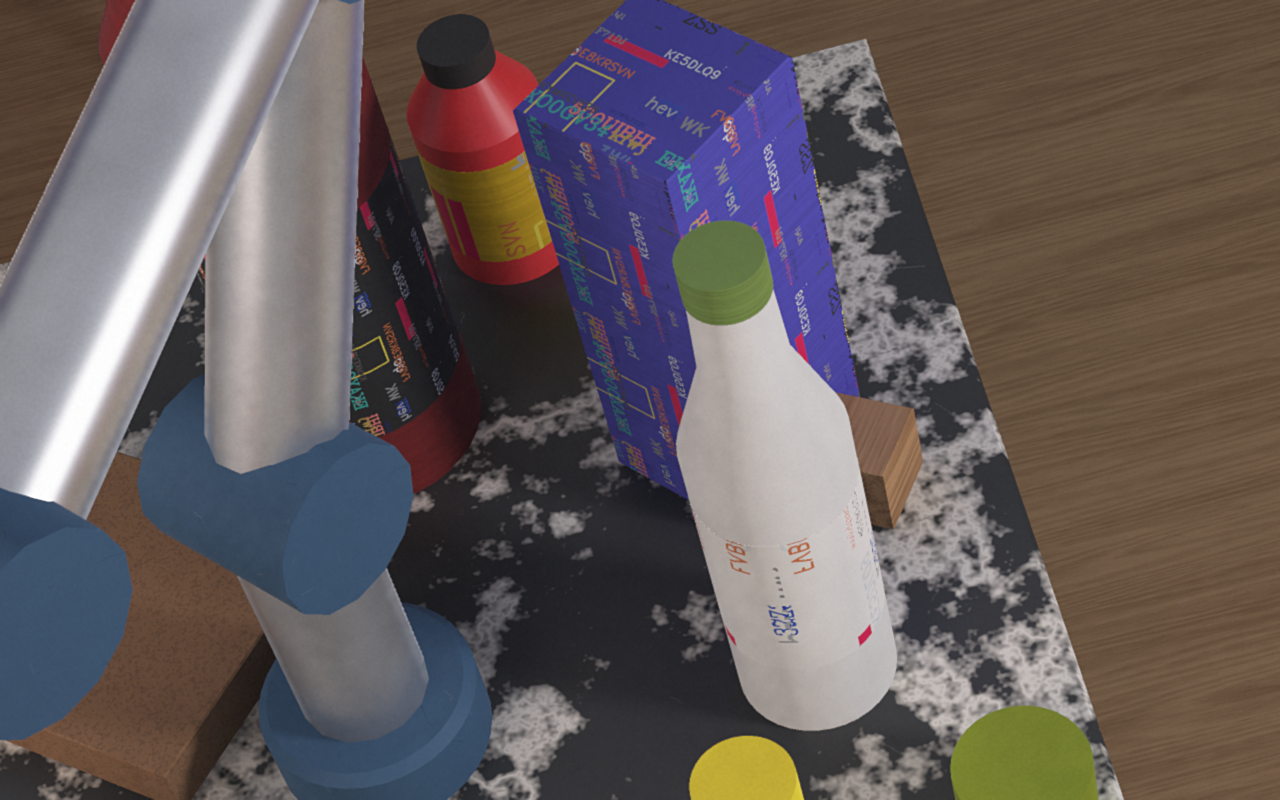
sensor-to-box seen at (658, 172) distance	40.5 inches.
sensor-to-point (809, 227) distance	43.8 inches.
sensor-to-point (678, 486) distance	47.0 inches.
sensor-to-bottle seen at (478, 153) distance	48.4 inches.
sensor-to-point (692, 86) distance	41.5 inches.
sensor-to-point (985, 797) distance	41.4 inches.
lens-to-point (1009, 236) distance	83.2 inches.
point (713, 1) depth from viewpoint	91.3 inches.
